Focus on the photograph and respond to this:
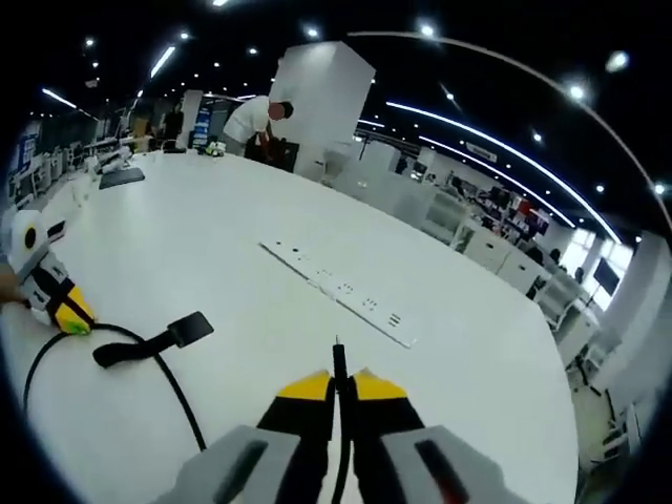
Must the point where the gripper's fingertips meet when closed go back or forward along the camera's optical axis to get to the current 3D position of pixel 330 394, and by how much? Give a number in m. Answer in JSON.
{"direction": "back", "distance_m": 0.038}

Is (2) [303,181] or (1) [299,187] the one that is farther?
(2) [303,181]

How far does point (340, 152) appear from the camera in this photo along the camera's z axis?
7.670ft

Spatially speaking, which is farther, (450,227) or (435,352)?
(450,227)

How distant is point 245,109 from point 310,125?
99.3 cm

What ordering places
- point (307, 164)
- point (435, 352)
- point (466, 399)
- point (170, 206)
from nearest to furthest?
point (466, 399)
point (435, 352)
point (170, 206)
point (307, 164)

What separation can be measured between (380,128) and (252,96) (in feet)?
11.335

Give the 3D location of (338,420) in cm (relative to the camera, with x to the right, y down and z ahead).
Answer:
(-0.1, 13.3, 15.8)

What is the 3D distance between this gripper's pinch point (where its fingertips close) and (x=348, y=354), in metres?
0.111

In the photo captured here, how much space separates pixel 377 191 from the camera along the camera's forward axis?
948mm

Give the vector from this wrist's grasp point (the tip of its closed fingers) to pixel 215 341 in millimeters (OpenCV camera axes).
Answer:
(-134, 19, 60)

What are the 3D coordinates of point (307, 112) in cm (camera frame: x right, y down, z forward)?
(-41.9, -201.0, 235.1)

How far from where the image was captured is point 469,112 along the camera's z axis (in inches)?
115.36

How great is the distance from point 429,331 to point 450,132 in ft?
19.538

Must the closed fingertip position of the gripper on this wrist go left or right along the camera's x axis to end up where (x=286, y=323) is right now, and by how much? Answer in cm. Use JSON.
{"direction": "left", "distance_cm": 7.2}

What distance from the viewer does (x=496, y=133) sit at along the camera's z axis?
3.057m

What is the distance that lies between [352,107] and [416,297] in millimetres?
3366

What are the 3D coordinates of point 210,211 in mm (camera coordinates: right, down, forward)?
(-288, -124, 424)

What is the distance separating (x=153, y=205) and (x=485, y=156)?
6212 millimetres

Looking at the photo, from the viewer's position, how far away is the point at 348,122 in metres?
2.809

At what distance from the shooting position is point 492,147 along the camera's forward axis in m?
3.860

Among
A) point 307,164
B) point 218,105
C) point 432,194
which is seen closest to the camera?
point 432,194

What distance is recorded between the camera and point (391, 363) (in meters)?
0.234

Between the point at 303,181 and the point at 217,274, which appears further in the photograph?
the point at 303,181

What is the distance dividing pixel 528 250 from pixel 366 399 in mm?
3549

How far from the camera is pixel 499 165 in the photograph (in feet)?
13.399

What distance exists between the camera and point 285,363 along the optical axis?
7.73 inches
